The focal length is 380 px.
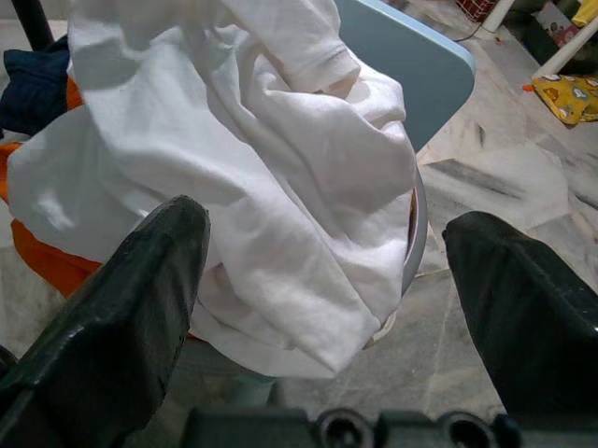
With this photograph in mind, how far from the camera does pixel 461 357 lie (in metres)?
0.918

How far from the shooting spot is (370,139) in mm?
214

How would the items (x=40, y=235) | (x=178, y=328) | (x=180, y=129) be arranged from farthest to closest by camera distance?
(x=40, y=235), (x=180, y=129), (x=178, y=328)

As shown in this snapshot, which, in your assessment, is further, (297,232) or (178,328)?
(297,232)

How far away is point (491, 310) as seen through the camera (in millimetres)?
83

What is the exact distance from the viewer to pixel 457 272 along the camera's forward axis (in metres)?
0.099

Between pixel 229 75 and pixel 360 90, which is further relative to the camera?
pixel 360 90

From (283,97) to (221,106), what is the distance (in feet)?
0.108

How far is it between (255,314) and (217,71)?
5.16 inches

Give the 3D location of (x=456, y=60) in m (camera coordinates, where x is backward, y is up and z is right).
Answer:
(-0.393, 0.166, 0.164)

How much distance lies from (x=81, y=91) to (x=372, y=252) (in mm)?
186

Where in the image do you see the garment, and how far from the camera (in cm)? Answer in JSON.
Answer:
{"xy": [272, 177], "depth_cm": 19.8}

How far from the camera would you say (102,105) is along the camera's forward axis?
188 millimetres

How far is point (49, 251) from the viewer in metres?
0.247

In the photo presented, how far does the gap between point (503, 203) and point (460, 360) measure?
1.865 feet

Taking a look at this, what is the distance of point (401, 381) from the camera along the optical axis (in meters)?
0.854

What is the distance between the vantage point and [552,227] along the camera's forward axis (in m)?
1.221

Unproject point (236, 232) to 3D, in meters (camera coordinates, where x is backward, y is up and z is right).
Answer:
(-0.180, -0.006, -0.028)
